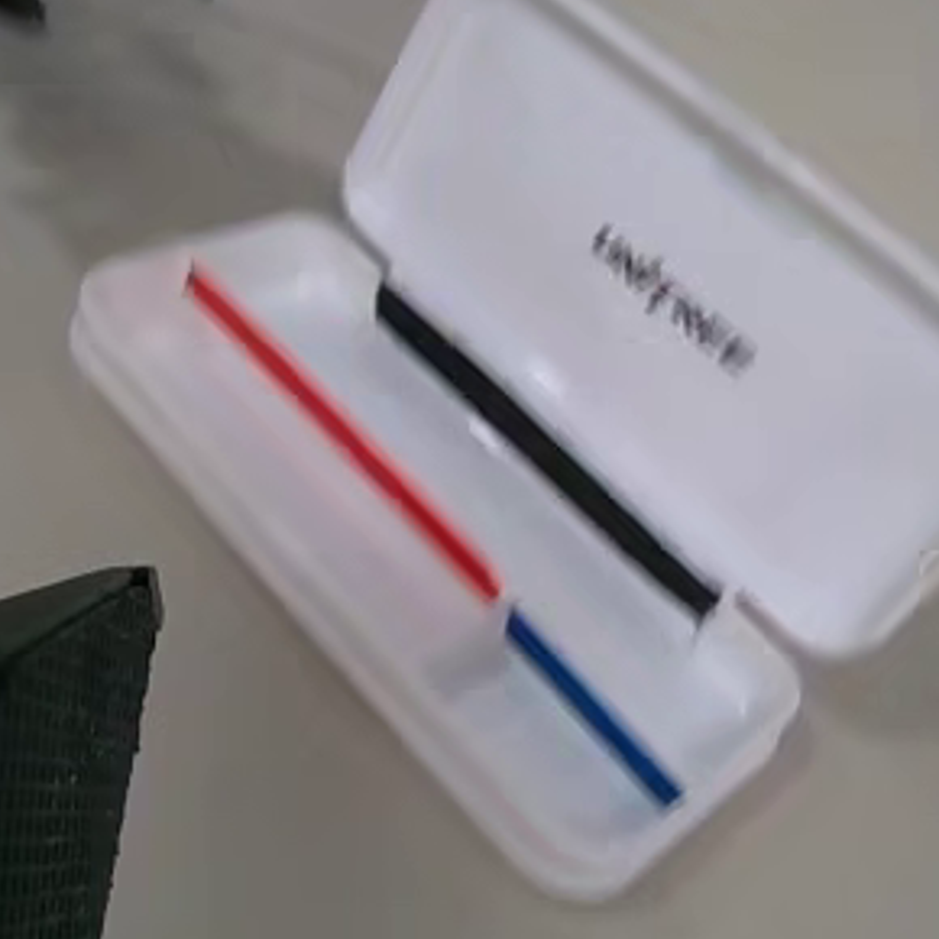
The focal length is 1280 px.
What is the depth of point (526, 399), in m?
0.342
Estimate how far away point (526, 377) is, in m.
0.347
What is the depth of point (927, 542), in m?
0.295
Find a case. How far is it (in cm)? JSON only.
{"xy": [804, 409], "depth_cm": 30.8}
